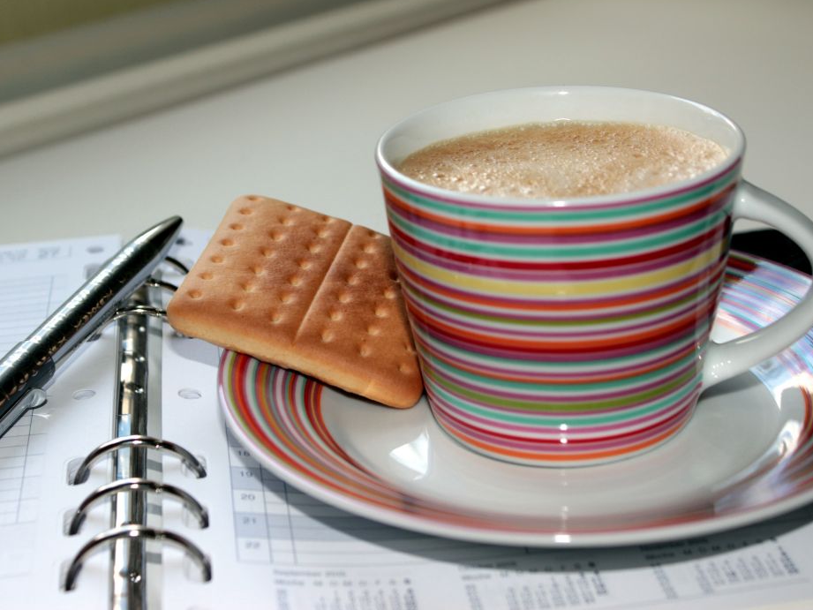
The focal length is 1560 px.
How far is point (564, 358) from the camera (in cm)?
36.3
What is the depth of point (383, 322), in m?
0.420
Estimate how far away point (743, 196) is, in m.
0.368
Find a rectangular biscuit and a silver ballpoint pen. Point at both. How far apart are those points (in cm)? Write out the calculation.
Rectangular biscuit: pixel (304, 297), depth ≈ 41.9 cm
Silver ballpoint pen: pixel (20, 374), depth ≈ 41.2 cm
Gap across the image ≈ 7.7 cm
Depth gap = 41.9 − 41.2 = 0.7 cm
Total distance = √(gap across the image² + depth gap²) = √(7.7² + 0.7²) = 7.7 cm
